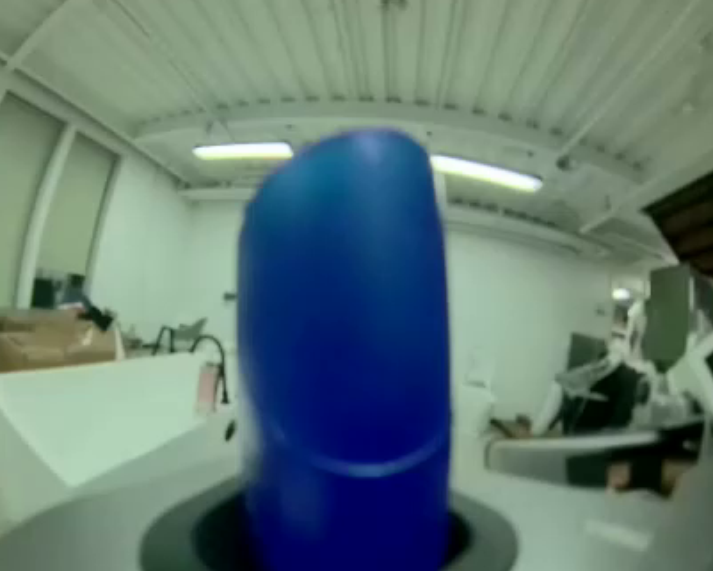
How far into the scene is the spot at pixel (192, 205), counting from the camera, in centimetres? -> 389.7 cm
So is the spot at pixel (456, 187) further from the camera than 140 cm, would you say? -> yes
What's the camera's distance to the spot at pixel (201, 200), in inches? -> 155.2 in
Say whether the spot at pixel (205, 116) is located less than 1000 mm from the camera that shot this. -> no
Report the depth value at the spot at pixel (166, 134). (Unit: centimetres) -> 234.8 cm
